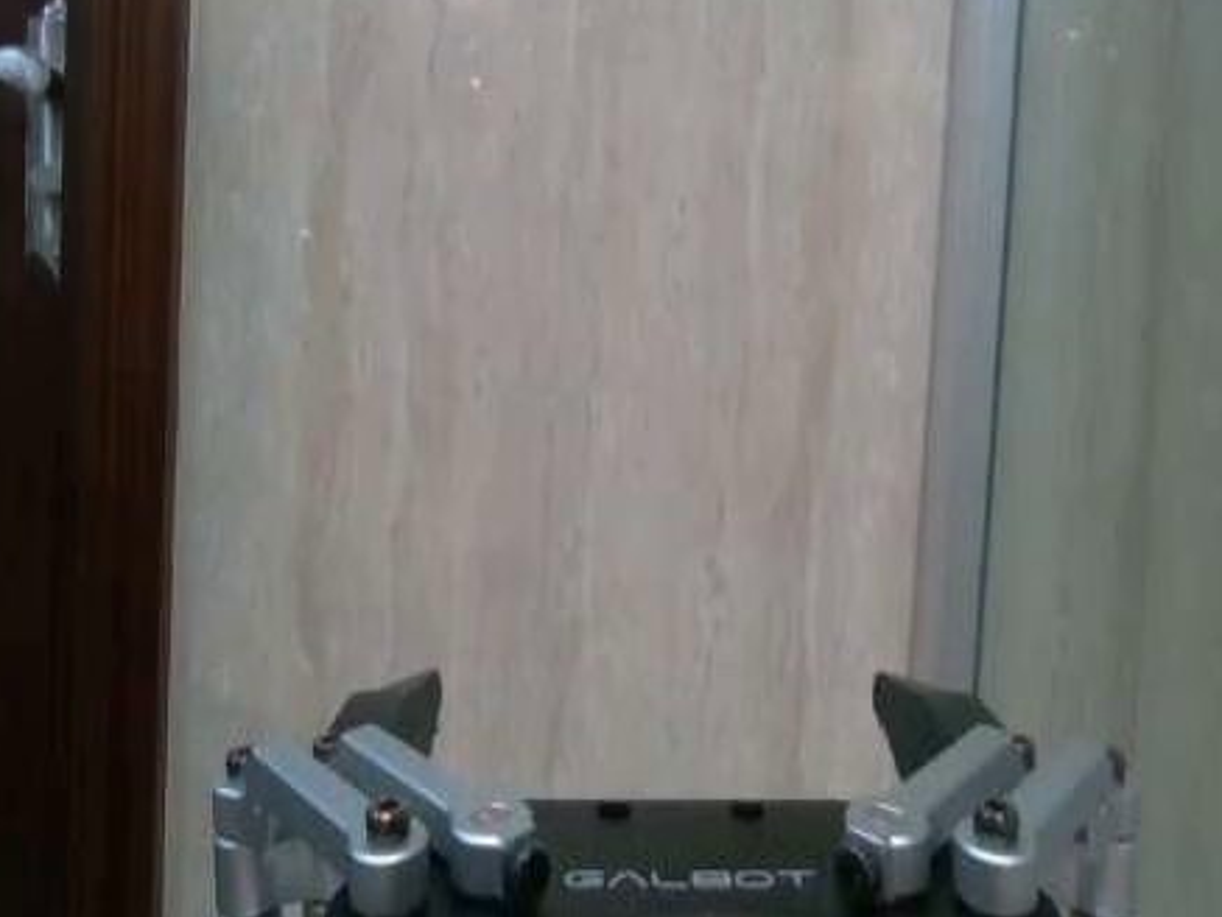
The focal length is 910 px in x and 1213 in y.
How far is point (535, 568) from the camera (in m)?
0.592
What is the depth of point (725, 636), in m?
0.612
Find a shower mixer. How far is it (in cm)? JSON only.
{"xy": [415, 910], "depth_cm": 12.4}
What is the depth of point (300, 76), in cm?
55.8
